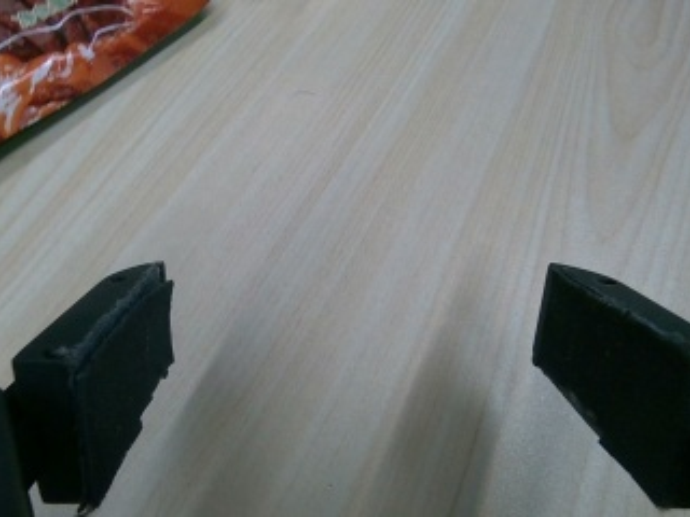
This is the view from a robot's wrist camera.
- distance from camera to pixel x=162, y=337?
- 87 millimeters
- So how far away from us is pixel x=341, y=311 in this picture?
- 125 millimeters
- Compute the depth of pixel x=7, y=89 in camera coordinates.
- 140 millimeters
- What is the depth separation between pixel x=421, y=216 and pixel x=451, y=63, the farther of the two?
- 31 millimeters
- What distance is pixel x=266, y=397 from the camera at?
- 113 millimeters
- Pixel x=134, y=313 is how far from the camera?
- 74 millimeters
